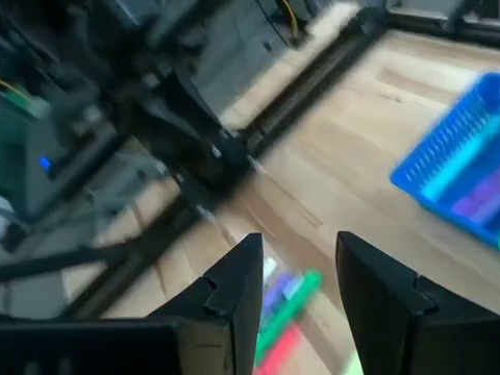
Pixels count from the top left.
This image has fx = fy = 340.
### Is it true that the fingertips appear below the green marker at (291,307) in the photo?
No.

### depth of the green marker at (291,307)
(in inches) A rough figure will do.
The camera sees the green marker at (291,307) at a depth of 14 inches.

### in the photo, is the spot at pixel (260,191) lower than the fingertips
No.

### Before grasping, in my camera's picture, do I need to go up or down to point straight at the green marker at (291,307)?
In image space, the end effector points at the green marker at (291,307) after moving down.

